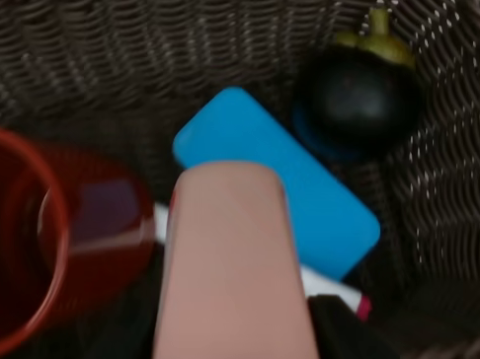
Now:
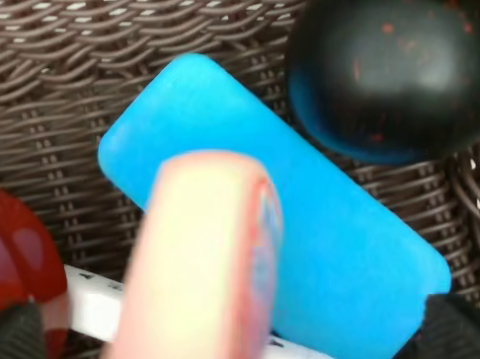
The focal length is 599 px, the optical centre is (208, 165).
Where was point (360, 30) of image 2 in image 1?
[332, 81]
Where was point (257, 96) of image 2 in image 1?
[273, 116]
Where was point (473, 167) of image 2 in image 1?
[402, 170]
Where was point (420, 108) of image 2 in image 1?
[362, 126]
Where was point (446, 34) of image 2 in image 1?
[378, 87]
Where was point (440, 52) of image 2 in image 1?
[373, 97]
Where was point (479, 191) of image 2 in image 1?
[405, 186]
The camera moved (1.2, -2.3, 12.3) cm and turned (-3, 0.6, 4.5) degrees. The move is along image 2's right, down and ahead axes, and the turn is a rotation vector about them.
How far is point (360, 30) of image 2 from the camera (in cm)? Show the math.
Same point in image 1: (332, 81)
Lens distortion: small
Corrected for the turn = (332, 81) rotated by (3, -0.6, -4.5) degrees = (318, 40)
Disparity in x = 318 - 360 = -42 px
Pixels from centre = 318 - 208 = 110 px
Depth = (focal length * move right - pixels from centre * move ahead) / disparity = (599 * 1.2 - 110 * 12.3) / (-42) = (718.8 - 1353) / (-42) = -634.2 / (-42) = 15.1 cm
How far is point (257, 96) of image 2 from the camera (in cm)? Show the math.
Same point in image 1: (273, 116)
Lens distortion: small
Corrected for the turn = (273, 116) rotated by (3, -0.6, -4.5) degrees = (262, 80)
Disparity in y = 80 - 96 = -16 px
Pixels from centre = 80 - 165 = -85 px
Depth = (focal length * move down - pixels from centre * move ahead) / disparity = (599 * (-2.3) - (-85) * 12.3) / (-16) = (-1377.7 - (-1045.5)) / (-16) = -332.2 / (-16) = 20.8 cm
